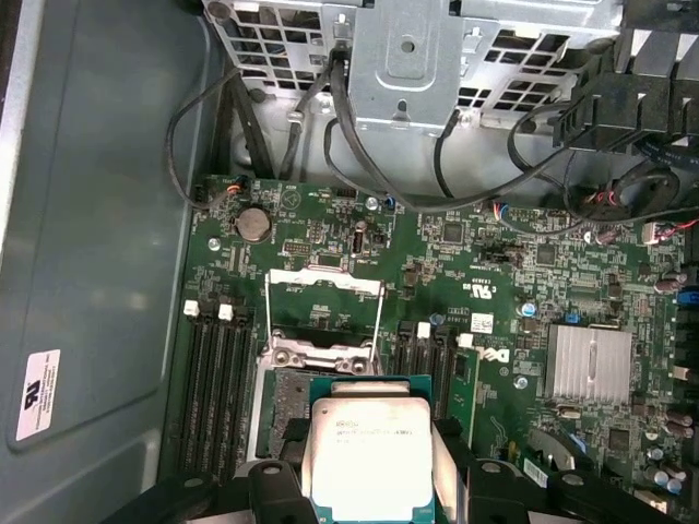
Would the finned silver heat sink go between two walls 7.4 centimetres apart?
yes
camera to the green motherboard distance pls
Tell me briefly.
Roughly 26.5 centimetres.
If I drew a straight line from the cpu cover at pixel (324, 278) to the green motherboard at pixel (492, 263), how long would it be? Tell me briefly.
About 10.3 centimetres, straight-line.
